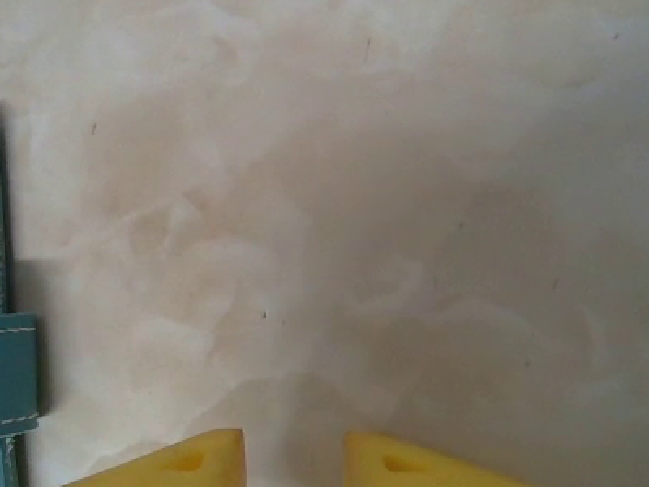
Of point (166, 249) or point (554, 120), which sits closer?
point (554, 120)

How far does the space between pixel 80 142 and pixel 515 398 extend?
0.088 m

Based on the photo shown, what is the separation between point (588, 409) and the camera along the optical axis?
8.3 cm

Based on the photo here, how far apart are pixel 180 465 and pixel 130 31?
0.076 m

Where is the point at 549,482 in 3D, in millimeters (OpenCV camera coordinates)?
(29, 31, 85)

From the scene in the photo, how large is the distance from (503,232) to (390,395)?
1.11 inches

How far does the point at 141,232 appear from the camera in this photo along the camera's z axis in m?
0.112

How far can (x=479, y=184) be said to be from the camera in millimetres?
88

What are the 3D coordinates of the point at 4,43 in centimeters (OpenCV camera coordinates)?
(-6.6, -4.1, 12.7)

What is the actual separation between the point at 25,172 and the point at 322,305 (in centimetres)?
6.9

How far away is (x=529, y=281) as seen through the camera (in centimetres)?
8.6

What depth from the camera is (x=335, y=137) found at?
0.097 meters

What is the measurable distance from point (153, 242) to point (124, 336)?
1.8 centimetres

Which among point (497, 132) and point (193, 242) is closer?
point (497, 132)

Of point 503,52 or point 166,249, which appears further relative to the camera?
point 166,249

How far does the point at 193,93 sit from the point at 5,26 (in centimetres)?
5.2

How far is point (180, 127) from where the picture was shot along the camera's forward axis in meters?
0.108

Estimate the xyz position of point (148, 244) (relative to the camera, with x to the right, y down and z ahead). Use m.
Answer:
(-0.031, 0.000, 0.111)

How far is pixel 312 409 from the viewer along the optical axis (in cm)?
9.9

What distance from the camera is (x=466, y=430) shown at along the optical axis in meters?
0.089

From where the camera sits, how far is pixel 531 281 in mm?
85
